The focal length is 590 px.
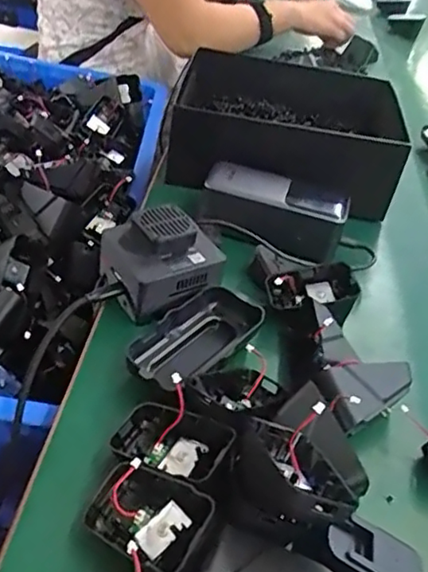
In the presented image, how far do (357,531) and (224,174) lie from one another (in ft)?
1.083

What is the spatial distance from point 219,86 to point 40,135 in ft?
0.785

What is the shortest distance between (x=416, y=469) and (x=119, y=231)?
26.9 centimetres

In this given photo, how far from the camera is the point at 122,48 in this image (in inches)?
38.94

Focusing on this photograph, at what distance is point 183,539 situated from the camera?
0.968ft

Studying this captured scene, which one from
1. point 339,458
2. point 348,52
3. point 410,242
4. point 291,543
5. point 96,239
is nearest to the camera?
point 291,543

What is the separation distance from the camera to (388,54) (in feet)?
4.159

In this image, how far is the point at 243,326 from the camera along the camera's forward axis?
1.492 ft

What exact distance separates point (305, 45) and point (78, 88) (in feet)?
1.519

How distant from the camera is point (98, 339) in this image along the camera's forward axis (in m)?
0.438

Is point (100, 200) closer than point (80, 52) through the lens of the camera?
Yes

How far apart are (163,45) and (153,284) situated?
26.97 inches

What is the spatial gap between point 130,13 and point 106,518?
2.821 feet

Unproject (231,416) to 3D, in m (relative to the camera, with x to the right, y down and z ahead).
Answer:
(0.010, 0.075, 0.341)

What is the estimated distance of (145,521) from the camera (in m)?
0.323

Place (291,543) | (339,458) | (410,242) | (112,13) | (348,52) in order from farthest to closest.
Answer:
(348,52) → (112,13) → (410,242) → (339,458) → (291,543)

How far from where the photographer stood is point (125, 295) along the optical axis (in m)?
0.453

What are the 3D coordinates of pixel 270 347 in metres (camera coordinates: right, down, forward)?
(0.043, 0.047, 0.456)

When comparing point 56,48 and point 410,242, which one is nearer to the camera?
point 410,242

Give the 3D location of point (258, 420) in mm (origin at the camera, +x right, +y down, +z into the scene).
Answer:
(25, 76, 337)

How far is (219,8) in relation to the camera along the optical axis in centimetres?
93.9

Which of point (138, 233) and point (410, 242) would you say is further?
point (410, 242)

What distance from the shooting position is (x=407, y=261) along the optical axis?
620mm
